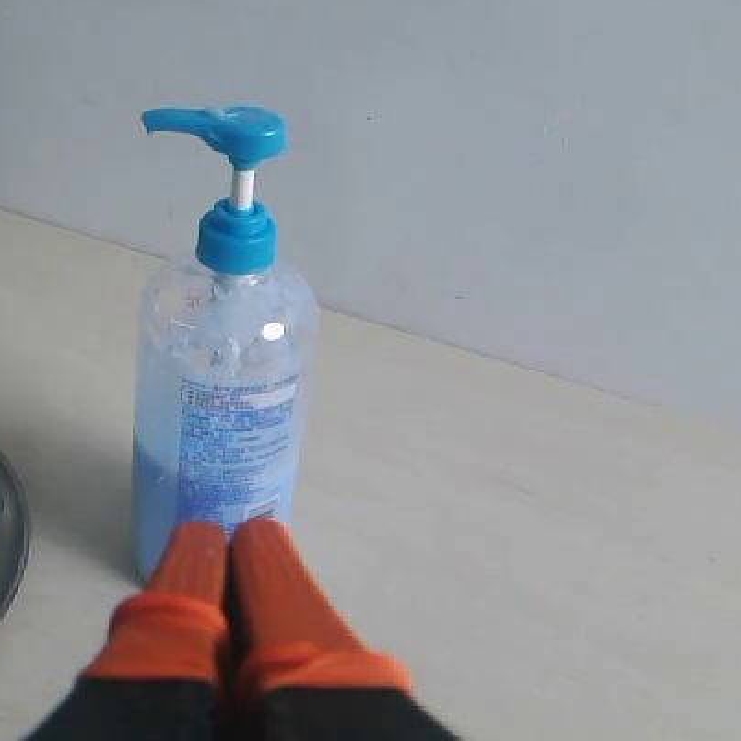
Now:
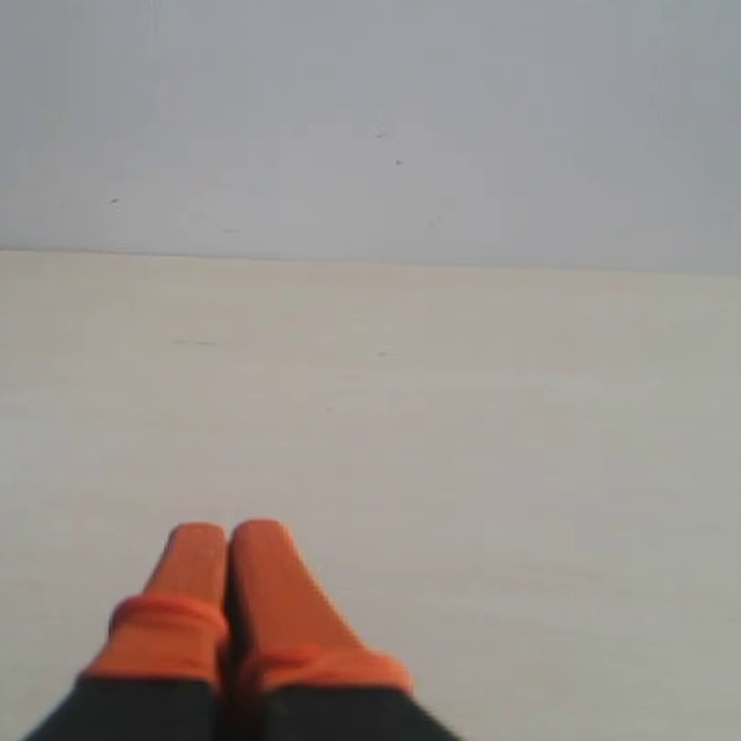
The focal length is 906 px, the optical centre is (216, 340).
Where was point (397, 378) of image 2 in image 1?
[719, 593]
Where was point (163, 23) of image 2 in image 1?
[559, 148]
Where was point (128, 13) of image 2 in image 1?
[524, 132]
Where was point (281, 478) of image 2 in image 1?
[571, 685]
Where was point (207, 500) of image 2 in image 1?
[492, 687]
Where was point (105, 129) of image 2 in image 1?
[468, 231]
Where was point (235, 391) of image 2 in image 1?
[540, 558]
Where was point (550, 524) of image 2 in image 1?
out of view
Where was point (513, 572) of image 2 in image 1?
out of view
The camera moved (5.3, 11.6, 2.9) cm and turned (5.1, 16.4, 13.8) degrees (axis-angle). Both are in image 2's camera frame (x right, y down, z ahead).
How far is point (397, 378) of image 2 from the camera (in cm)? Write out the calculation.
Same point in image 1: (719, 593)
Lens distortion: small
Corrected for the turn = (719, 593) rotated by (-5.1, -16.4, -13.8) degrees = (477, 560)
Parallax in y = 560 − 378 = 182 px
Pixels from centre = 560 − 340 = 220 px
Depth = (focal length × move down − pixels from centre × move ahead) / parallax = (906 × 11.6 − 220 × 2.9) / 182 = (10509.6 − 638) / 182 = 9871.6 / 182 = 54.2 cm
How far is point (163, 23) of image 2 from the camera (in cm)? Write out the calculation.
Same point in image 1: (559, 148)
Lens distortion: small
Corrected for the turn = (559, 148) rotated by (-5.1, -16.4, -13.8) degrees = (242, 198)
Parallax in y = 198 − 23 = 175 px
Pixels from centre = 198 − 340 = -142 px
Depth = (focal length × move down − pixels from centre × move ahead) / parallax = (906 × 11.6 − (-142) × 2.9) / 175 = (10509.6 − (-411.8)) / 175 = 10921.4 / 175 = 62.4 cm
